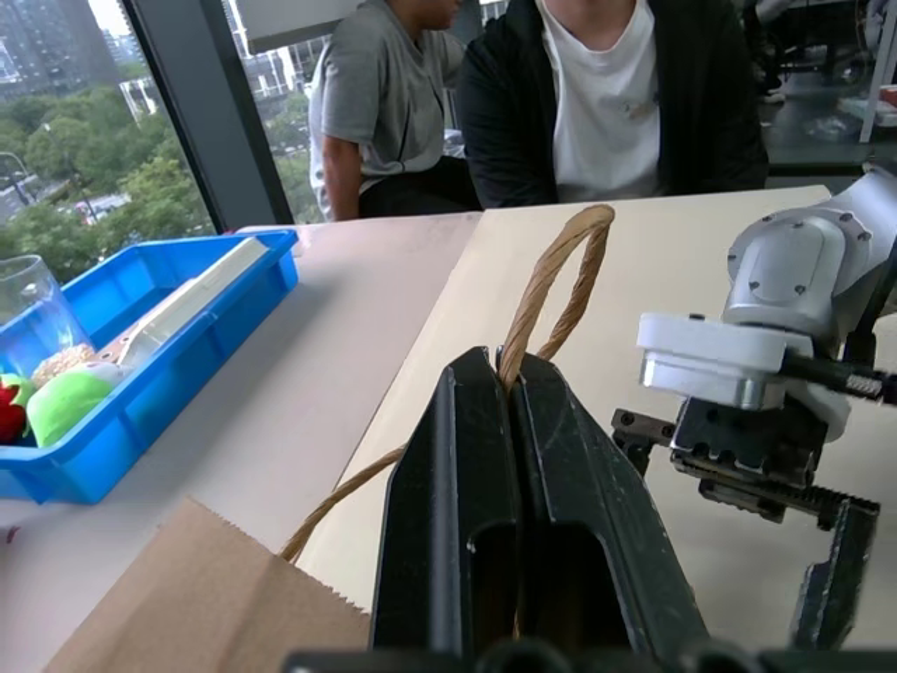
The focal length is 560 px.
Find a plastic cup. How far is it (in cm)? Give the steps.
Pixel: (38, 323)
Edge pixels: (44, 265), (44, 361)
Size in the image = 361 − 265 = 96 px
Real size ≈ 8.1 cm
Depth = focal length × real size ÷ size in the image = 560 × 8.1 ÷ 96 = 47.2 cm
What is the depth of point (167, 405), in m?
0.436
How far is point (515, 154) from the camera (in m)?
0.895
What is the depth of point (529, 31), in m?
0.848
